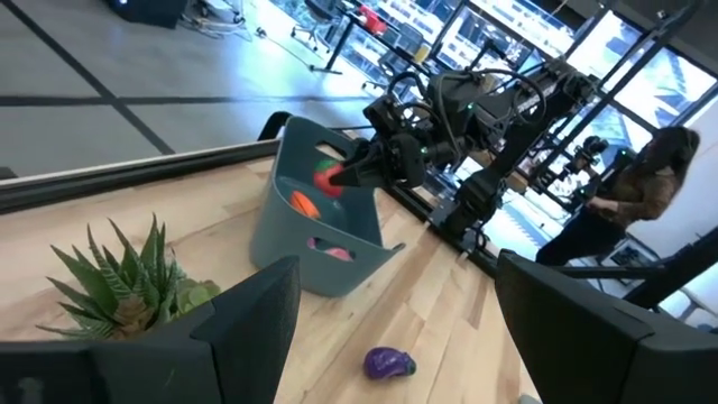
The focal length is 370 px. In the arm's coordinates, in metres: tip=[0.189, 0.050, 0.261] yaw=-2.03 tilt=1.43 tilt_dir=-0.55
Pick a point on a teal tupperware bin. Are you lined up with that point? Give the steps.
Teal tupperware bin: pixel (290, 235)
Spot straight below the gripper: below the picture
Gap right in the picture ≈ 0.013 m
Gap up in the picture ≈ 0.256 m
Picture right, in the arm's axes = (cos(yaw), sin(yaw)) = (cos(-2.03), sin(-2.03)) = (-0.443, -0.896)
Picture up, in the arm's axes = (-sin(yaw), cos(yaw)) = (0.896, -0.443)
Move = gap right * picture right + gap up * picture up = 0.013 * (-0.443, -0.896) + 0.256 * (0.896, -0.443) = (0.224, -0.125) m
Goal = tip + move = (0.189, 0.050) + (0.224, -0.125) = (0.413, -0.075) m
Length of the move = sqrt(0.224^2 + (-0.125)^2) = 0.257 m
Lined up (within 0.02 m)? 0.257 >= 0.02, so no
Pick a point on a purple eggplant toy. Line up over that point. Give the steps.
Purple eggplant toy: pixel (389, 363)
Spot straight below the gripper: below the picture
Gap right in the picture ≈ 0.183 m
Gap up in the picture ≈ 0.192 m
Picture right, in the arm's axes = (cos(yaw), sin(yaw)) = (cos(-2.03), sin(-2.03)) = (-0.443, -0.896)
Picture up, in the arm's axes = (-sin(yaw), cos(yaw)) = (0.896, -0.443)
Move = gap right * picture right + gap up * picture up = 0.183 * (-0.443, -0.896) + 0.192 * (0.896, -0.443) = (0.091, -0.249) m
Goal = tip + move = (0.189, 0.050) + (0.091, -0.249) = (0.280, -0.199) m
Length of the move = sqrt(0.091^2 + (-0.249)^2) = 0.265 m
Lined up already (within 0.02 m)? 0.265 >= 0.02, so no
